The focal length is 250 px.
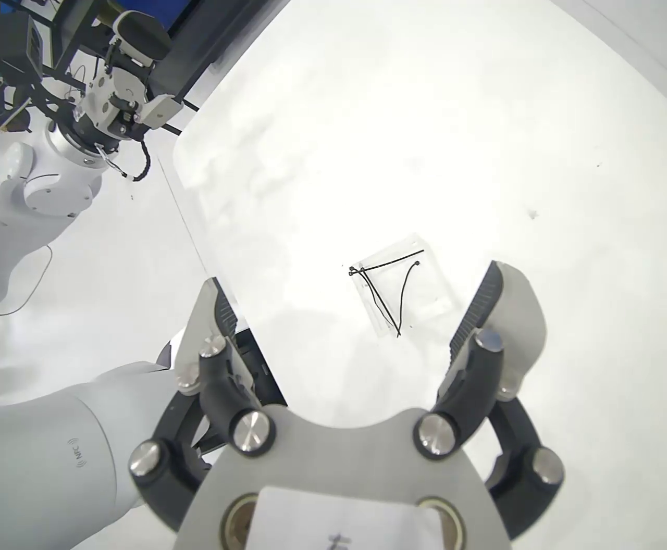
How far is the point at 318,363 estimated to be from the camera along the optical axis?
357 millimetres

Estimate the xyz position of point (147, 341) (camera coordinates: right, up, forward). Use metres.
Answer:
(-1.196, -0.520, 1.474)

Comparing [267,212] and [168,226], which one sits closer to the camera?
[267,212]

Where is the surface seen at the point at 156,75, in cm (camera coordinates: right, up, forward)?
(-77.0, 77.8, 96.8)

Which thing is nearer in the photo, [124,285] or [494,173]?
[494,173]

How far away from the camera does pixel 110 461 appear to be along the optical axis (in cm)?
29.3

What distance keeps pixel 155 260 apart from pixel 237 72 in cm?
145.3

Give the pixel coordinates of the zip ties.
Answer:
[379,300]

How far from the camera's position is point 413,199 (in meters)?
0.316

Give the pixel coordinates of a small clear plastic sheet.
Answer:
(417,292)

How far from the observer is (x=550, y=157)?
0.842ft

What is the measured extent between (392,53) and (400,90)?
0.207 feet

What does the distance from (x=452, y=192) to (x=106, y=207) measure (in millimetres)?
2387

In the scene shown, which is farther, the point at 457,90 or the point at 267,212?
the point at 267,212

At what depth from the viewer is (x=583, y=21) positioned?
9.48 inches

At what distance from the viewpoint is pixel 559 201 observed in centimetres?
25.1

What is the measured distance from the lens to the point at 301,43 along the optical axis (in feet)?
1.316

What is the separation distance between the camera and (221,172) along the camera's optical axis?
17.83 inches

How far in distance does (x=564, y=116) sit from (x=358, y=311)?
1.064ft
